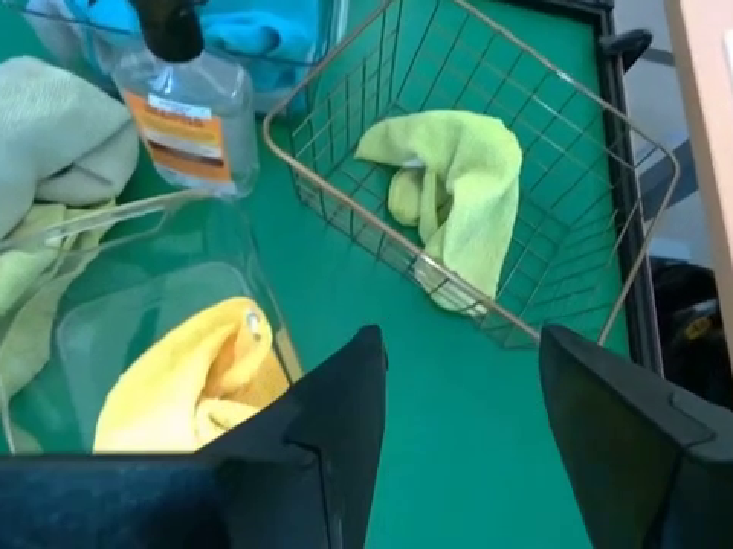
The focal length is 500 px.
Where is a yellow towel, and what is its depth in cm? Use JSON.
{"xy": [193, 383], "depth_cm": 32.4}
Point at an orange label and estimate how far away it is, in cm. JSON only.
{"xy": [185, 112], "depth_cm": 32.3}
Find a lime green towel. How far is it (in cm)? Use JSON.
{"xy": [452, 183], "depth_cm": 43.0}
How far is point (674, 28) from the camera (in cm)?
67.7
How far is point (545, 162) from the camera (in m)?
0.55
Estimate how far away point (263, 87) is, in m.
0.42
